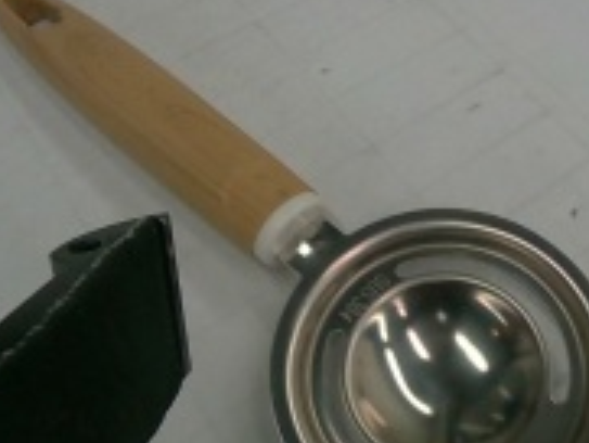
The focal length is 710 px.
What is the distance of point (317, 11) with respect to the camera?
8.48 inches

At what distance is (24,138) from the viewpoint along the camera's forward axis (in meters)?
0.200

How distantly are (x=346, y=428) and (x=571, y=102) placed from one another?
0.353 ft

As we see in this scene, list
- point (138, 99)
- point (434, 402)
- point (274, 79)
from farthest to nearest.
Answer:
point (274, 79) → point (138, 99) → point (434, 402)

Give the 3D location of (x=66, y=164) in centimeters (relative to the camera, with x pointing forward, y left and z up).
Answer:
(19.4, 5.6, 1.5)

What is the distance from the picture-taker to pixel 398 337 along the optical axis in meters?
0.156

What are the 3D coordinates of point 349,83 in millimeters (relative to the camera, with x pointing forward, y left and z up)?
(199, -16, 39)

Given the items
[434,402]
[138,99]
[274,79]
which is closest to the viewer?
[434,402]

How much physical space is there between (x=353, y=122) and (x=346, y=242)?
43 mm

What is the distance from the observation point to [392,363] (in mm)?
153

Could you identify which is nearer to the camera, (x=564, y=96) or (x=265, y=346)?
(x=265, y=346)

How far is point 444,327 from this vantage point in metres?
0.154

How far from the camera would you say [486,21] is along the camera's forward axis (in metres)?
0.207

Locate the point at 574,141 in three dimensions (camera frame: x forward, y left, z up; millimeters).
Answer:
(179, -75, 21)

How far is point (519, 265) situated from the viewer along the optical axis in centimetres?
15.6

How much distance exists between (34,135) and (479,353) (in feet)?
0.421

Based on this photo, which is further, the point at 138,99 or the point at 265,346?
the point at 138,99

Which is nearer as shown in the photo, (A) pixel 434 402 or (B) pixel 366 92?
(A) pixel 434 402

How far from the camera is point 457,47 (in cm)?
20.2

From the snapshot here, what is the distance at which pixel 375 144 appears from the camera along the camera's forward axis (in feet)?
0.612

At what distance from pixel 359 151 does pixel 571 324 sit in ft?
0.231

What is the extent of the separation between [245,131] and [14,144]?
0.058 meters

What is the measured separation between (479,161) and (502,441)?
0.239ft
